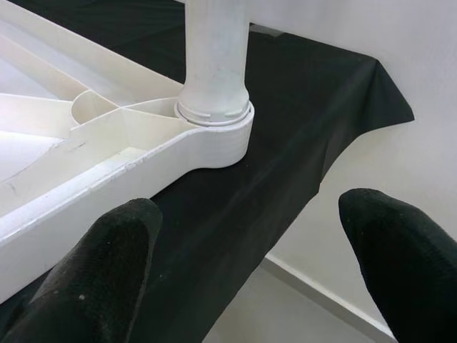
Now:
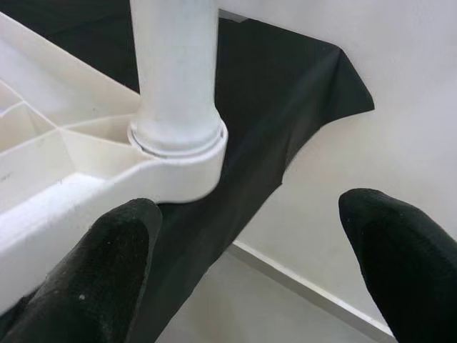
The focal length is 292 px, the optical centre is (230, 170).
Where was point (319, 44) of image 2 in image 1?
[355, 55]
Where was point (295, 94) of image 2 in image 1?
[331, 102]
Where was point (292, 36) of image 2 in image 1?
[327, 48]
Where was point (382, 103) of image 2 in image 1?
[422, 115]
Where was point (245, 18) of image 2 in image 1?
[281, 32]
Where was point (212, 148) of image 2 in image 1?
moved
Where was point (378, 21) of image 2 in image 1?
[416, 30]
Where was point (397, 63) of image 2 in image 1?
[438, 73]
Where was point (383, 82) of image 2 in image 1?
[423, 92]
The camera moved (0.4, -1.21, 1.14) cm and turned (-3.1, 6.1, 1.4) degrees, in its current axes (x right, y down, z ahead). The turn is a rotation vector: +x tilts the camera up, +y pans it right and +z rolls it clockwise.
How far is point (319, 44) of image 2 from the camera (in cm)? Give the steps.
Same point in image 1: (355, 55)
Lens distortion: small
Without the rotation = (355, 55) rotated by (3.1, -6.1, -1.4) degrees = (319, 39)
Disparity in y = 39 - 44 = -5 px, too small to triangulate
Depth by eye ≈ 41.4 cm
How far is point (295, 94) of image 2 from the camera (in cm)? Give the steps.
Same point in image 1: (331, 102)
Lens distortion: small
Without the rotation = (331, 102) rotated by (3.1, -6.1, -1.4) degrees = (297, 85)
Disparity in y = 85 - 94 = -9 px, too small to triangulate
Depth by eye ≈ 31.0 cm
